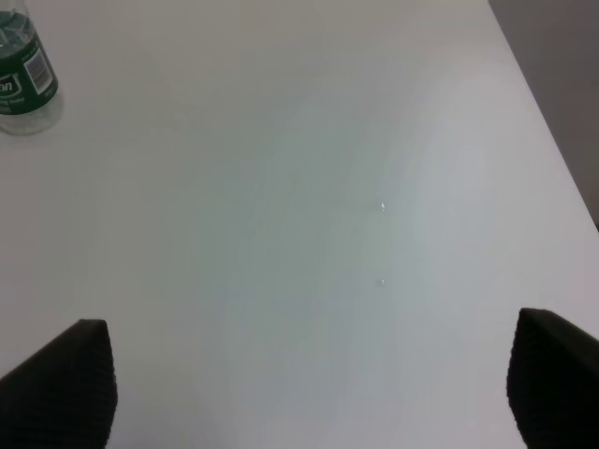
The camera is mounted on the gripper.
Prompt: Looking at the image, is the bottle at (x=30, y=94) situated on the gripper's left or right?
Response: left

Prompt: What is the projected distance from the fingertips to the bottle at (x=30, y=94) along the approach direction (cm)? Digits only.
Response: 34.1

